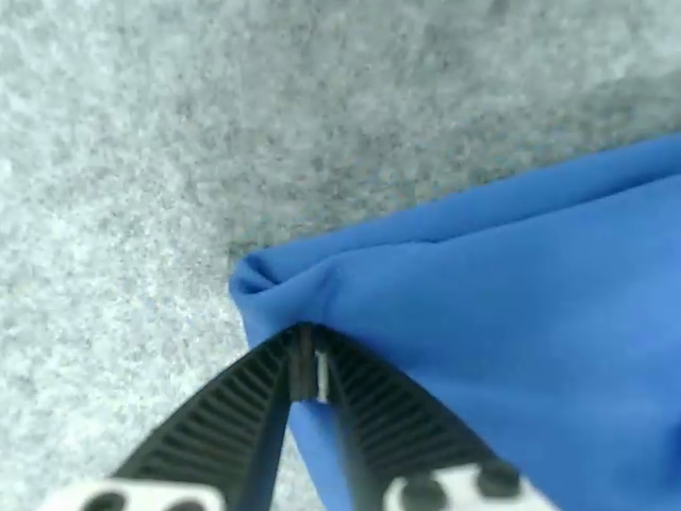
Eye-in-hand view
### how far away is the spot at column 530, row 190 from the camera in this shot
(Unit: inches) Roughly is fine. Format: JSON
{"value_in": 4}

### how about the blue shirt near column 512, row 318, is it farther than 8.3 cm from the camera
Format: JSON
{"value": true}

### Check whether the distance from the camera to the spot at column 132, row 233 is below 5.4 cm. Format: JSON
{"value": false}

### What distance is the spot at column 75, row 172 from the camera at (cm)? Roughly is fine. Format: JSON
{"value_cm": 11}

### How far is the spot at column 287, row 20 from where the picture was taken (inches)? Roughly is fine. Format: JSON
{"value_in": 4}

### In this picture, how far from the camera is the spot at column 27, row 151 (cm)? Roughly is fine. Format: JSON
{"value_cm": 11}

